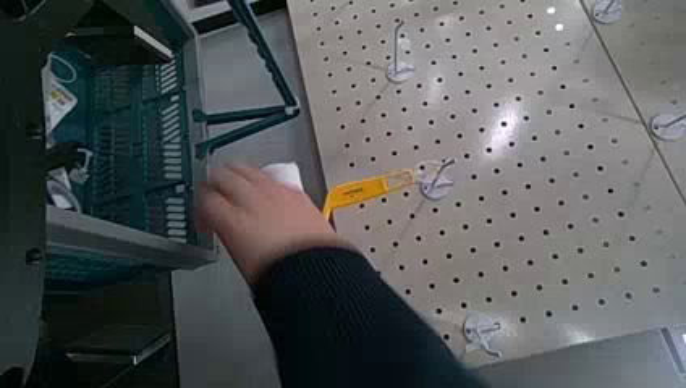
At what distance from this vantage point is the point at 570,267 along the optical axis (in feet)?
1.29

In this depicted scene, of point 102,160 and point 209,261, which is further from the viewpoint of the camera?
point 102,160

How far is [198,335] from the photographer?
476 millimetres

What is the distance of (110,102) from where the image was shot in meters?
0.42

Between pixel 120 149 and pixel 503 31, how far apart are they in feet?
1.70

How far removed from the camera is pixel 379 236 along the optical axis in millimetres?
436

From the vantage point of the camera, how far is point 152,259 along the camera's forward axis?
0.938ft

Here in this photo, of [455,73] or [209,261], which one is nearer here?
[209,261]

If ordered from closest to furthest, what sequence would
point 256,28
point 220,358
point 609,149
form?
point 256,28
point 609,149
point 220,358

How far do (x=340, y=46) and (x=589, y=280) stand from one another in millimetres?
444

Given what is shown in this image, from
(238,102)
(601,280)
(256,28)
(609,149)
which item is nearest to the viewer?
(256,28)

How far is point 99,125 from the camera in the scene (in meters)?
0.42

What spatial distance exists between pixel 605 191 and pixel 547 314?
16.2 cm

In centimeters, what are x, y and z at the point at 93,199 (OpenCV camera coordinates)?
(-28.0, 0.4, 38.7)

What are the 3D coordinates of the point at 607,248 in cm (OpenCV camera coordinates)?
(29.8, 5.9, 39.4)

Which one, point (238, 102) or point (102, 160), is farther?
point (238, 102)

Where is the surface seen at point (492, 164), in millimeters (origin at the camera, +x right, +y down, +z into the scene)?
(185, -41, 437)

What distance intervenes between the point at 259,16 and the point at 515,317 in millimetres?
595

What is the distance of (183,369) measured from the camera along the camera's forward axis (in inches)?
18.39

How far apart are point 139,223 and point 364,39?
388 millimetres

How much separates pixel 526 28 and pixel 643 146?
21.2 centimetres

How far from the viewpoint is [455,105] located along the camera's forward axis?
0.47m

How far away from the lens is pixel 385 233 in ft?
1.43
